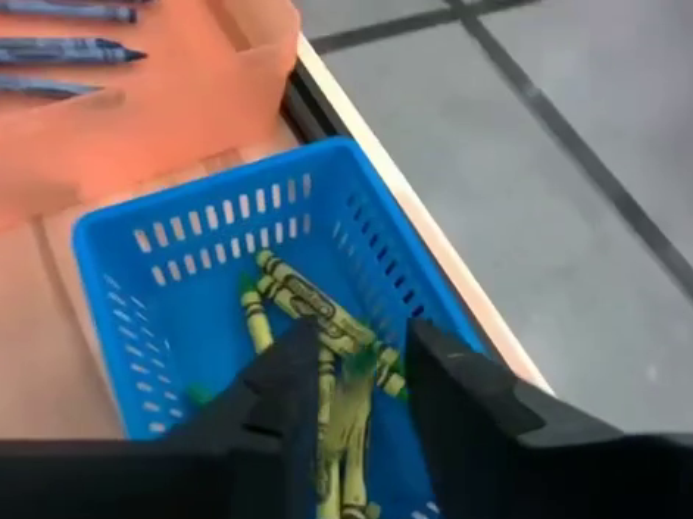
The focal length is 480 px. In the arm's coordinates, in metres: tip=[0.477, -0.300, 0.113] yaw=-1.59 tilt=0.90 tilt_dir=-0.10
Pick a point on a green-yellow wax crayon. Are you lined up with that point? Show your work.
Green-yellow wax crayon: pixel (337, 412)
Where the gripper would land if lowered straight down: (331, 427)
Gap right in the picture: about 0.003 m
Gap up in the picture: about 0.005 m
Picture right, in the arm's axes = (cos(yaw), sin(yaw)) = (cos(-1.59), sin(-1.59)) = (-0.019, -1.000)
Picture up, in the arm's axes = (-sin(yaw), cos(yaw)) = (1.000, -0.019)
Move = gap right * picture right + gap up * picture up = 0.003 * (-0.019, -1.000) + 0.005 * (1.000, -0.019) = (0.005, -0.003) m
Goal = tip + move = (0.477, -0.300) + (0.005, -0.003) = (0.482, -0.303) m
Length of the move = sqrt(0.005^2 + (-0.003)^2) = 0.006 m
Lined up (within 0.02 m)? 0.006 < 0.02, so yes
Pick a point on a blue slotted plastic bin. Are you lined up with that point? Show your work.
Blue slotted plastic bin: pixel (139, 280)
Where the gripper would land if lowered straight down: (331, 427)
Gap right in the picture: about -0.081 m
Gap up in the picture: about 0.054 m
Picture right, in the arm's axes = (cos(yaw), sin(yaw)) = (cos(-1.59), sin(-1.59)) = (-0.019, -1.000)
Picture up, in the arm's axes = (-sin(yaw), cos(yaw)) = (1.000, -0.019)
Move = gap right * picture right + gap up * picture up = -0.081 * (-0.019, -1.000) + 0.054 * (1.000, -0.019) = (0.056, 0.080) m
Goal = tip + move = (0.477, -0.300) + (0.056, 0.080) = (0.533, -0.220) m
Length of the move = sqrt(0.056^2 + 0.080^2) = 0.098 m
Lined up (within 0.02 m)? 0.098 >= 0.02, so no
